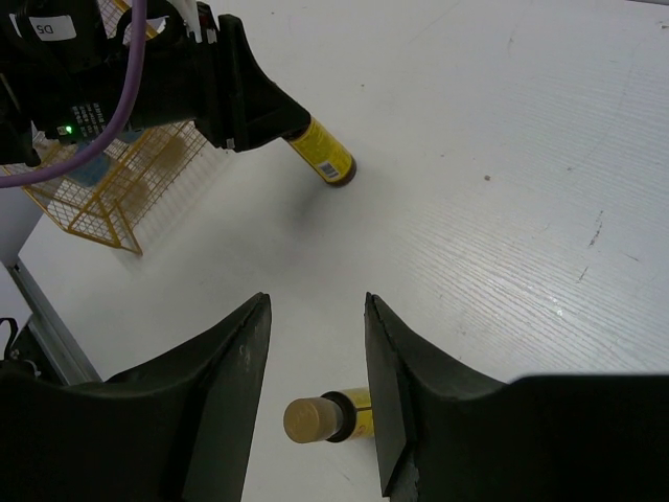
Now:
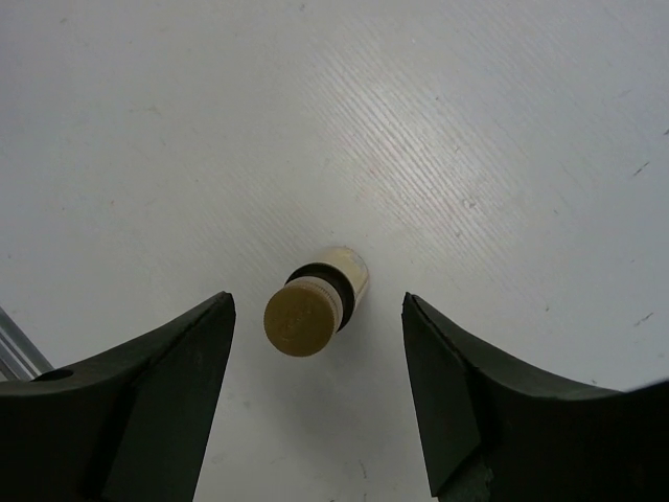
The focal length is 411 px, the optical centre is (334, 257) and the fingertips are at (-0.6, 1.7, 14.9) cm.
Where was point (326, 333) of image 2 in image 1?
[313, 430]
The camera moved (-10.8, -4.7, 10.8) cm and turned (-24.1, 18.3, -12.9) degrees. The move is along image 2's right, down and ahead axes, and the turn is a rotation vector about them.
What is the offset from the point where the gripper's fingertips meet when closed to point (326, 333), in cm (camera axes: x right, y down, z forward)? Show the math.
Same point in image 1: (313, 430)
Lens distortion: small
Without the rotation = (313, 430) rotated by (24.1, -18.3, 12.9) degrees = (161, 230)
Parallax in x = 161 − 326 = -165 px
Pixels from centre = 161 − 334 = -173 px
Depth = (focal length × move right − pixels from centre × move ahead) / parallax = (411 × (-10.8) − (-173) × 10.8) / (-165) = (-4438.8 − (-1868.4)) / (-165) = -2570.4 / (-165) = 15.6 cm
Right of the camera = (x − centre x) × depth / focal length = (326 − 334) × 15.6 / 411 = -0.3 cm
Down from the camera = (y − centre y) × depth / focal length = (333 − 257) × 15.6 / 411 = 2.9 cm
From the fingertips = (right, down, depth) − fingertips = (-0.3, 2.9, 15.6) − (-0.6, 1.7, 14.9) = (0.3, 1.2, 0.7) cm
Between the fingers? maybe
